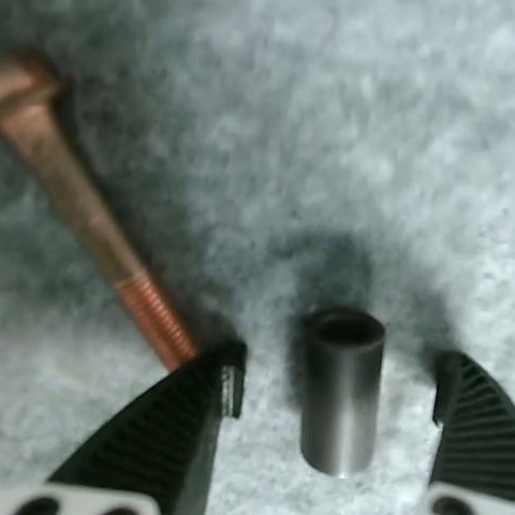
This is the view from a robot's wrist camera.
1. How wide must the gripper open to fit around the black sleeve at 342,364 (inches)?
0.7 inches.
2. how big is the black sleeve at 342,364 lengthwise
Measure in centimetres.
4.3 centimetres.
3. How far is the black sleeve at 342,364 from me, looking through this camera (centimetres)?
10.9 centimetres.
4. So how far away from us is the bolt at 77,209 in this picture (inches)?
4.1 inches.
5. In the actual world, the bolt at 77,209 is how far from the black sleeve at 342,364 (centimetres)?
6.7 centimetres.
